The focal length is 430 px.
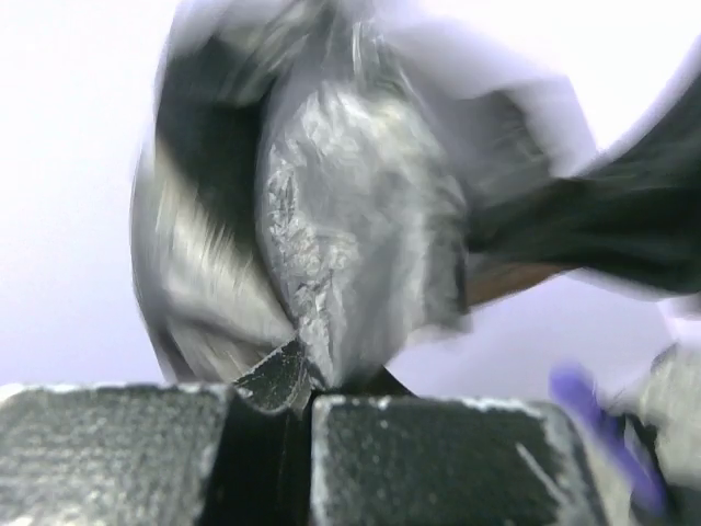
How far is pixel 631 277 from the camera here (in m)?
0.19

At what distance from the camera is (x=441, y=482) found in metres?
0.03

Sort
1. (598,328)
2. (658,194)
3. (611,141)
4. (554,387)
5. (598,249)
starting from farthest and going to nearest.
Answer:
(598,328), (611,141), (554,387), (598,249), (658,194)

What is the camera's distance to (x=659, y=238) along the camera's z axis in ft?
0.56

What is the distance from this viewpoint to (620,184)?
17.0 cm

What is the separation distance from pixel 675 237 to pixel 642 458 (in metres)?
0.51

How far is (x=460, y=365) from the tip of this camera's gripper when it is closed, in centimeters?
58.5

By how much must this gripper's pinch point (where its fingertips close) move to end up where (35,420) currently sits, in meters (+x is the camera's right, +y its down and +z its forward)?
(-0.018, -0.006, -0.116)

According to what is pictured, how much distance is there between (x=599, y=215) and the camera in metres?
0.17

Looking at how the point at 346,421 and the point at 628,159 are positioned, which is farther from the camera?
the point at 628,159

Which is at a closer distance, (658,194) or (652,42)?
(658,194)

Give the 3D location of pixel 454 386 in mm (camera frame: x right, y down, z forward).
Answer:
(168, 192, 684)

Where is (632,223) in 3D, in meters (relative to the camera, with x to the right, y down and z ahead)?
(0.114, -0.017, 0.170)

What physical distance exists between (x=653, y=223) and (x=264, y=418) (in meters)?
0.18

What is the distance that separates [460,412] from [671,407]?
0.87m

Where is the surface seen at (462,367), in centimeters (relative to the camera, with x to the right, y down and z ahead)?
(18.3, 16.4, 68.8)

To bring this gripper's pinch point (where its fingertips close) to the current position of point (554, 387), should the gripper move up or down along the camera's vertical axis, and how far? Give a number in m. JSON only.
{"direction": "down", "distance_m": 0.122}

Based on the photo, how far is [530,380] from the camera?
74.2 cm

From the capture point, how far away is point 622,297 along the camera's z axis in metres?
0.80

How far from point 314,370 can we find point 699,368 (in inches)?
35.58

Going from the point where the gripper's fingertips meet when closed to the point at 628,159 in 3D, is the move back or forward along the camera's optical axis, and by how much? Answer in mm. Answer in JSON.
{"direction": "forward", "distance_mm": 25}

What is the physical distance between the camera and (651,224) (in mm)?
168

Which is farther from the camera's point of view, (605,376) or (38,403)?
(605,376)

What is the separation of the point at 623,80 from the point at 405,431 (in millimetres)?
810

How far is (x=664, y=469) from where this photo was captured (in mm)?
600

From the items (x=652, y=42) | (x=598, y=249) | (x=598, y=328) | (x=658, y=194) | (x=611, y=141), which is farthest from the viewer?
(x=598, y=328)

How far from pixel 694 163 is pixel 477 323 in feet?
1.86
